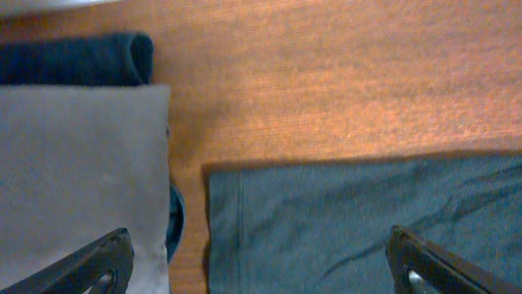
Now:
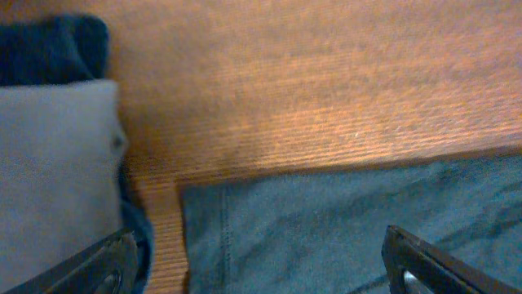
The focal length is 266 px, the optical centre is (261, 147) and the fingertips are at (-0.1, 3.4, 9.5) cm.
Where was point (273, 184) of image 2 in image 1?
[281, 172]
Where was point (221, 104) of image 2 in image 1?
[241, 106]
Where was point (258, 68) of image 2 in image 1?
[272, 79]
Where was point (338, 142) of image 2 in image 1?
[334, 140]
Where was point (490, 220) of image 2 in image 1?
[453, 208]
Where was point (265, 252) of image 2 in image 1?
[272, 226]
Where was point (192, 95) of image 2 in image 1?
[217, 98]
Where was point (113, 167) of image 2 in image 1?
[165, 155]
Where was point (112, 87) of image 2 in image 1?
[167, 91]
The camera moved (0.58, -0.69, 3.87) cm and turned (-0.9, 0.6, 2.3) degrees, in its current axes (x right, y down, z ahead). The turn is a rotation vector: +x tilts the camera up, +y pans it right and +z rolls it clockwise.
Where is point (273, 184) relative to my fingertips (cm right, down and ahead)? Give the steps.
Match in image 1: (281, 172)
Lens distortion: small
Without the rotation = (281, 172) rotated by (0.9, -0.6, -2.3) degrees = (279, 167)
Disparity in y = 167 - 184 = -17 px
Pixels from centre = 167 - 147 = 20 px
Depth = (focal length * move down - pixels from centre * move ahead) / disparity = (266 * (-0.69) - 20 * 3.87) / (-17) = (-183.54 - 77.4) / (-17) = -260.94 / (-17) = 15.3 cm
Right of the camera = (x - centre x) * depth / focal length = (273 - 261) * 15.3 / 266 = 0.7 cm
Down from the camera = (y - centre y) * depth / focal length = (184 - 147) * 15.3 / 266 = 2.1 cm
From the fingertips = (right, down, depth) - fingertips = (0.7, 2.1, 15.3) - (-0.1, 3.4, 9.5) = (0.8, -1.3, 5.8) cm
Between the fingers? no
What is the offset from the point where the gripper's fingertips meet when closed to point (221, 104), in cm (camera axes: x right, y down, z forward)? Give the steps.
Match in image 1: (241, 106)
Lens distortion: small
Without the rotation = (241, 106) rotated by (0.9, -0.6, -2.3) degrees = (236, 103)
Disparity in x = 236 - 221 = 15 px
Pixels from centre = 236 - 261 = -25 px
Depth = (focal length * move right - pixels from centre * move ahead) / disparity = (266 * 0.58 - (-25) * 3.87) / 15 = (154.28 - (-96.75)) / 15 = 251.03 / 15 = 16.7 cm
Right of the camera = (x - centre x) * depth / focal length = (221 - 261) * 16.7 / 266 = -2.5 cm
Down from the camera = (y - centre y) * depth / focal length = (104 - 147) * 16.7 / 266 = -2.7 cm
From the fingertips = (right, down, depth) - fingertips = (-2.5, -2.7, 16.7) - (-0.1, 3.4, 9.5) = (-2.4, -6.1, 7.2) cm
Between the fingers? no
